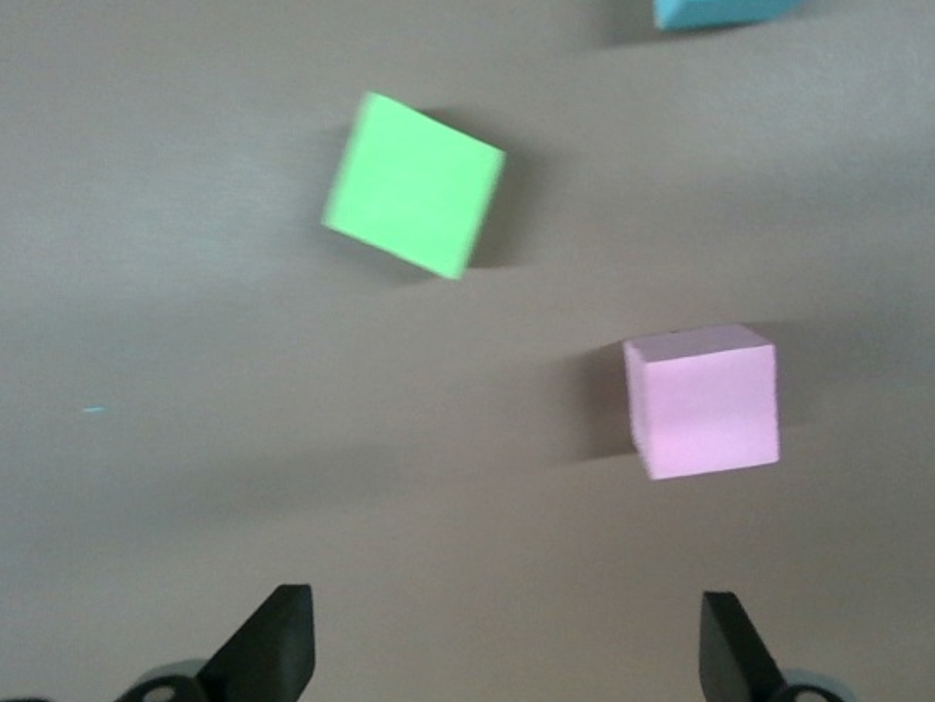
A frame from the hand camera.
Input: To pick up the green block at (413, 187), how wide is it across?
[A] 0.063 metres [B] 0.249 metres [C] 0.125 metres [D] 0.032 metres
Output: A
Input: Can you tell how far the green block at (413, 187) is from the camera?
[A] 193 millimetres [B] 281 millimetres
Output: B
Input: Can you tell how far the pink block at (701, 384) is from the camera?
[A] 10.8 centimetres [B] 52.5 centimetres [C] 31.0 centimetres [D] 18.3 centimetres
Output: C
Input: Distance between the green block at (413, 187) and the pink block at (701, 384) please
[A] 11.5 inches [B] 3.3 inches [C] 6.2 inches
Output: C
